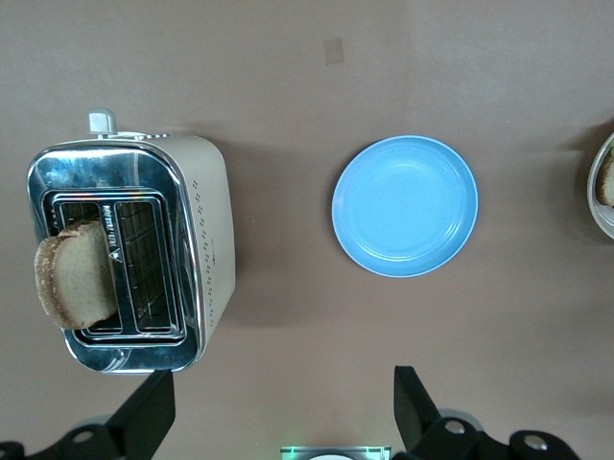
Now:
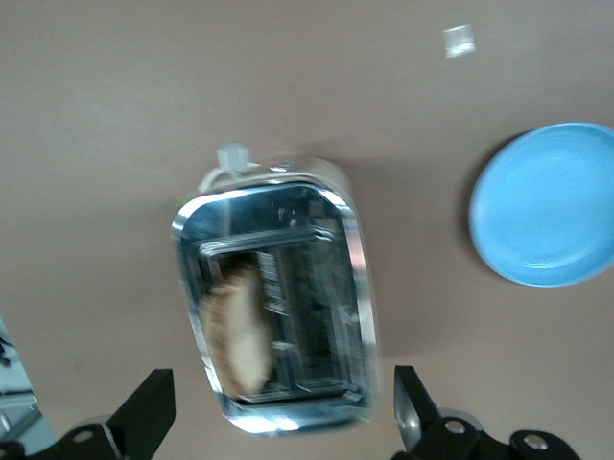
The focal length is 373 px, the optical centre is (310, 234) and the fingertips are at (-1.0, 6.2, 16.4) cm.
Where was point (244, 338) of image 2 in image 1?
[81, 278]
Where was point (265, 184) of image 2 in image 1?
[108, 146]
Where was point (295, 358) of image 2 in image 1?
[135, 305]
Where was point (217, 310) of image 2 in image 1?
[53, 249]
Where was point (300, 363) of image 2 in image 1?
[140, 310]
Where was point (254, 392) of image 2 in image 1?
[91, 329]
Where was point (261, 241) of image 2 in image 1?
[102, 195]
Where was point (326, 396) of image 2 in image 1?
[160, 341]
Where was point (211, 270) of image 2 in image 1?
[59, 216]
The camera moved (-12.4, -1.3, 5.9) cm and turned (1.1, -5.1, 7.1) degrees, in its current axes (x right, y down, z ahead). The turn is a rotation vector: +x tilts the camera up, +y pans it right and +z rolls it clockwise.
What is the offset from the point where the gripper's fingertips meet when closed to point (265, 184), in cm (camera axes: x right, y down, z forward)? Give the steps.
Match in image 1: (108, 146)
Lens distortion: small
With the camera's turn undone = (108, 146) rotated by (-1.1, 5.1, -7.1) degrees = (141, 180)
Shift in x = 141 - 265 = -124 px
Pixels from centre = 141 - 310 = -169 px
Depth = (focal length × move right - pixels from centre × move ahead) / shift = (373 × (-12.4) - (-169) × 5.9) / (-124) = (-4625.2 - (-997.1)) / (-124) = -3628.1 / (-124) = 29.3 cm
Right of the camera = (x - centre x) × depth / focal length = (265 - 310) × 29.3 / 373 = -3.5 cm
Down from the camera = (y - centre y) × depth / focal length = (184 - 234) × 29.3 / 373 = -3.9 cm
Offset = (right, down, depth) - fingertips = (-3.5, -3.9, 29.3) - (-1.0, 6.2, 16.4) = (-2.5, -10.1, 12.9) cm
Between the fingers? no
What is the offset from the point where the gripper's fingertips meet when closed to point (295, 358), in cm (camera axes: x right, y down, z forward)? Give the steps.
Match in image 1: (135, 305)
Lens distortion: small
With the camera's turn undone = (135, 305) rotated by (-1.1, 5.1, -7.1) degrees = (183, 328)
Shift in x = 183 - 295 = -112 px
Pixels from centre = 183 - 310 = -127 px
Depth = (focal length × move right - pixels from centre × move ahead) / shift = (373 × (-12.4) - (-127) × 5.9) / (-112) = (-4625.2 - (-749.3)) / (-112) = -3875.9 / (-112) = 34.6 cm
Right of the camera = (x - centre x) × depth / focal length = (295 - 310) × 34.6 / 373 = -1.4 cm
Down from the camera = (y - centre y) × depth / focal length = (358 - 234) × 34.6 / 373 = 11.5 cm
Offset = (right, down, depth) - fingertips = (-1.4, 11.5, 34.6) - (-1.0, 6.2, 16.4) = (-0.4, 5.3, 18.2) cm
Between the fingers? no
